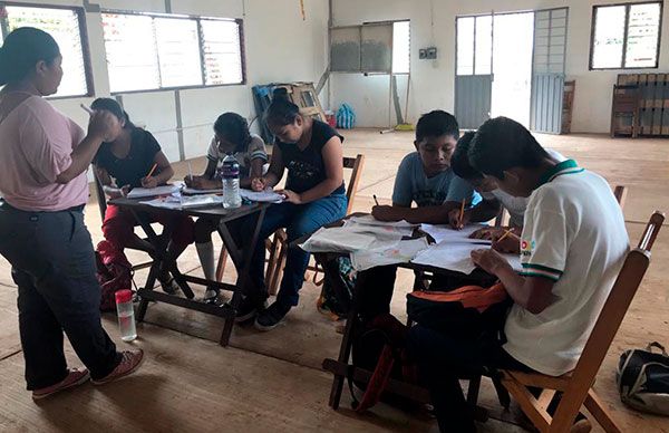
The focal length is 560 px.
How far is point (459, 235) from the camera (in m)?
2.058
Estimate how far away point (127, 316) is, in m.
2.629
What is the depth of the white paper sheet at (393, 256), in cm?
183.8
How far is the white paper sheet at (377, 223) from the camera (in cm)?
220.5
